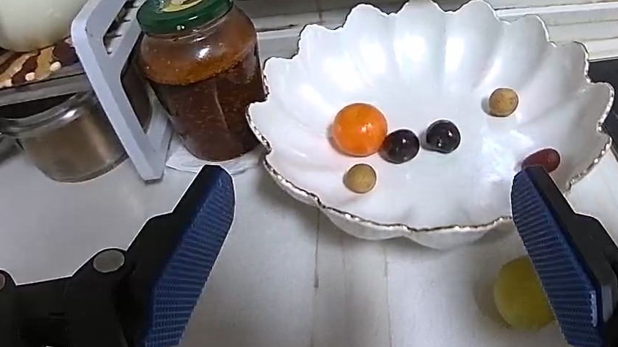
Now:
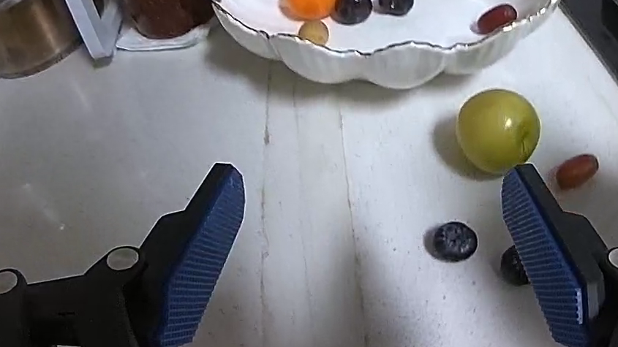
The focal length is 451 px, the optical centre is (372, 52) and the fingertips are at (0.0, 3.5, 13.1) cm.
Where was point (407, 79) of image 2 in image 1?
[452, 245]
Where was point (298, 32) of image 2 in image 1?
[346, 177]
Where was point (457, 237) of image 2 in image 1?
out of view
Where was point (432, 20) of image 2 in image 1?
[478, 157]
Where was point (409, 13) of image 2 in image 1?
[456, 150]
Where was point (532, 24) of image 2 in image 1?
[576, 177]
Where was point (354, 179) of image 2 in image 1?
[396, 329]
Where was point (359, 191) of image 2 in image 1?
[400, 341]
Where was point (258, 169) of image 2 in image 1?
[307, 311]
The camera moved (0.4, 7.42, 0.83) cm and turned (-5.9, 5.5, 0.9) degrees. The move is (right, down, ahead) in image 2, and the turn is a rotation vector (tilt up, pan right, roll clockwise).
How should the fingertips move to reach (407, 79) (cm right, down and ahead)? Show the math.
Same point in image 1: (452, 245)
Lens distortion: too large to triangulate
Depth by eye ≈ 26.5 cm
Right of the camera = (x - centre x) × depth / focal length = (407 - 372) × 26.5 / 451 = 2.1 cm
Down from the camera = (y - centre y) × depth / focal length = (79 - 52) × 26.5 / 451 = 1.6 cm
From the fingertips = (right, down, depth) - fingertips = (2.1, 1.6, 26.5) - (0.0, 3.5, 13.1) = (2.1, -1.9, 13.4) cm
Between the fingers? no
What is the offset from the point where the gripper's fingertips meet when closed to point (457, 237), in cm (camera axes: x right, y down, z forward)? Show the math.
Same point in image 1: out of view, so can't triangulate
Depth by eye ≈ 20.8 cm
Right of the camera ≈ 4.2 cm
Down from the camera ≈ 9.2 cm
From the fingertips = (right, down, depth) - fingertips = (4.2, 9.2, 20.8) - (0.0, 3.5, 13.1) = (4.2, 5.7, 7.7) cm
Between the fingers? no
